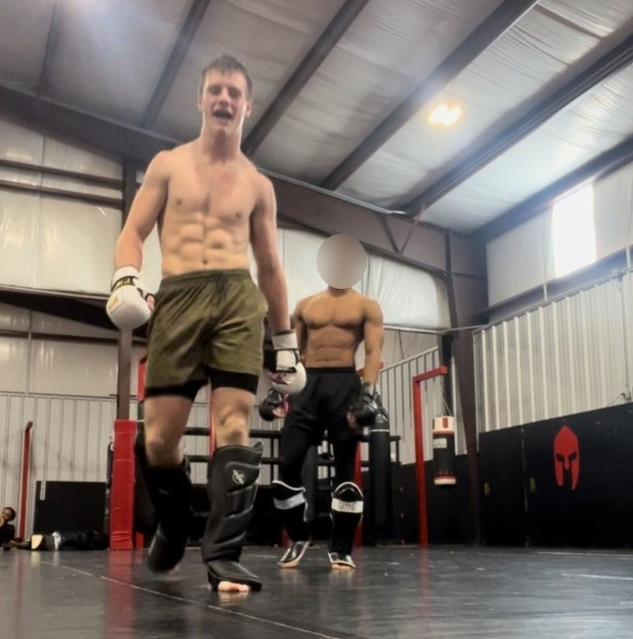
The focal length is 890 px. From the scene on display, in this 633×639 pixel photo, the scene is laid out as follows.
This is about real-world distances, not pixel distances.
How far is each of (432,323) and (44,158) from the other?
398 cm

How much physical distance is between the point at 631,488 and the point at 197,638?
15.6ft

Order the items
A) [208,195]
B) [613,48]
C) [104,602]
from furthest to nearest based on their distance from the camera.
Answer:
1. [613,48]
2. [208,195]
3. [104,602]

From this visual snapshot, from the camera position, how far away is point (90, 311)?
9961mm

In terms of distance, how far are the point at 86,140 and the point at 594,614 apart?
7.39 meters

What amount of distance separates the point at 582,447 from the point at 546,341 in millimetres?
1855

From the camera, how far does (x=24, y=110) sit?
26.2 feet

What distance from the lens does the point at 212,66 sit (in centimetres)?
209

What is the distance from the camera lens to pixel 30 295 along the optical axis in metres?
9.58

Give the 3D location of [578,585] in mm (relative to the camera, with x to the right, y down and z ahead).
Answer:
(678, 690, 2307)

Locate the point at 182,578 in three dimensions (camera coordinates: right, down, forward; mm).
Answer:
(-364, 707, 2422)

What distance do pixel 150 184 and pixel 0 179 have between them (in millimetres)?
6152

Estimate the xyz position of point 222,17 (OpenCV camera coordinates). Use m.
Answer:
(-0.66, -2.11, 6.21)

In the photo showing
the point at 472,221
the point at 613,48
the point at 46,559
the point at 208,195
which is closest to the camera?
the point at 208,195

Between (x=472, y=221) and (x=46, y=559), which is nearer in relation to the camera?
(x=46, y=559)

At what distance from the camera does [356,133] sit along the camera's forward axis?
293 inches

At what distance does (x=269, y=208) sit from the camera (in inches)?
87.0

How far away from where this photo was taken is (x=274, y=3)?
6.00 metres

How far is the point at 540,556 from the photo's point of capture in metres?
4.29

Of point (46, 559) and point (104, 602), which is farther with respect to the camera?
point (46, 559)

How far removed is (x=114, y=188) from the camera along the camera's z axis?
27.1 feet

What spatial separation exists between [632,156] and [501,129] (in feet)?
3.33
